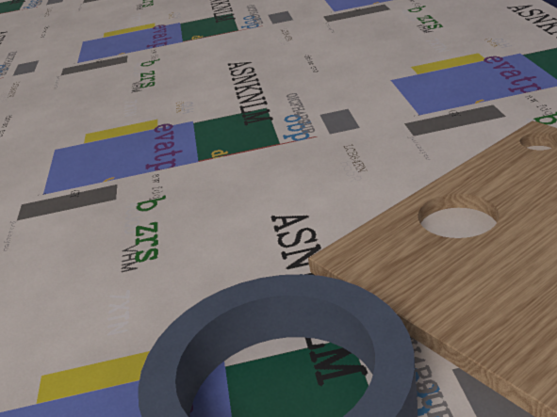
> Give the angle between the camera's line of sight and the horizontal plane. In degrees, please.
32
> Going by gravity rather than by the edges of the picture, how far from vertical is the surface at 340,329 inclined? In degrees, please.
0
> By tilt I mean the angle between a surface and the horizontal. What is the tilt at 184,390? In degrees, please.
90
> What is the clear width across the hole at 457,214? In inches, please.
1.6
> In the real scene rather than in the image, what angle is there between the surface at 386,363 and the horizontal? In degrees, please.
0
